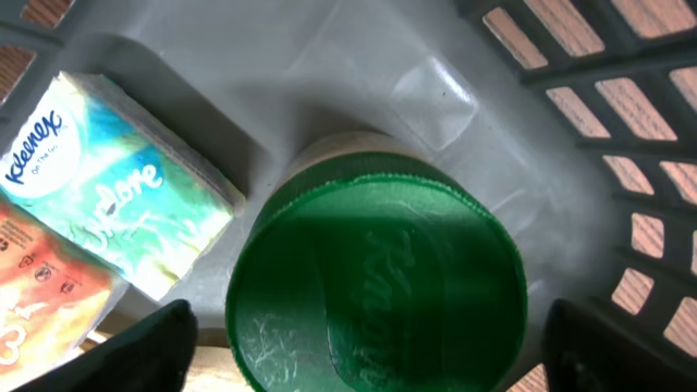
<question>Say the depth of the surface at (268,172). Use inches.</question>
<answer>about 5.9 inches</answer>
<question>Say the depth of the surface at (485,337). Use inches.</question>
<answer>about 3.0 inches</answer>
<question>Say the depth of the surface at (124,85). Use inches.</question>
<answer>about 5.4 inches</answer>
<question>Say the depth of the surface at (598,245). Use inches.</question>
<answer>about 6.2 inches</answer>
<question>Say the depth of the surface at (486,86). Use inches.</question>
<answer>about 5.5 inches</answer>
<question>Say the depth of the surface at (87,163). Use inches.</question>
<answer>about 4.7 inches</answer>
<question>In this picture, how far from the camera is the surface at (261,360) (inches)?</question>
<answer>about 3.0 inches</answer>
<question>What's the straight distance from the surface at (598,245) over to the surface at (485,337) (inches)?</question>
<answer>about 4.6 inches</answer>
